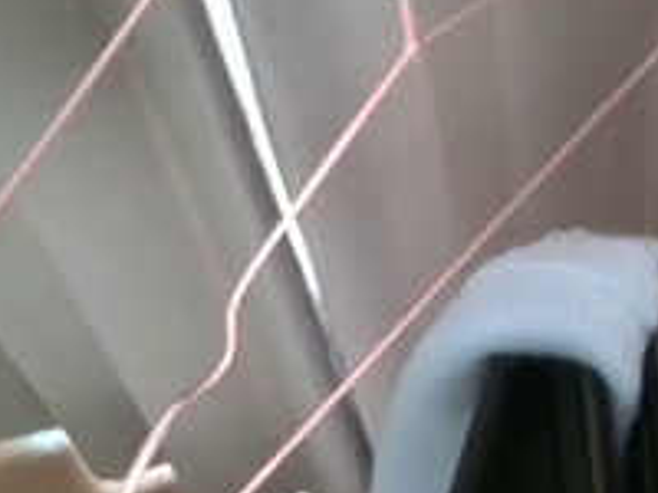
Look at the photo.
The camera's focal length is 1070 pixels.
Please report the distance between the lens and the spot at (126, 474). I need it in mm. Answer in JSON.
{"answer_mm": 1452}
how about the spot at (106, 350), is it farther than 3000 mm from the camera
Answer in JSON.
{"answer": false}
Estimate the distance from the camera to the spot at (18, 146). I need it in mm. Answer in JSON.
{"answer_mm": 942}
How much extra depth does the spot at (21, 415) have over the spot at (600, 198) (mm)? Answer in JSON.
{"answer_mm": 650}
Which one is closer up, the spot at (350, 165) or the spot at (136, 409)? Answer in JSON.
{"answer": "spot at (350, 165)"}
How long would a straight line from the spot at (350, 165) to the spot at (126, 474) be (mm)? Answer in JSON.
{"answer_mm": 762}
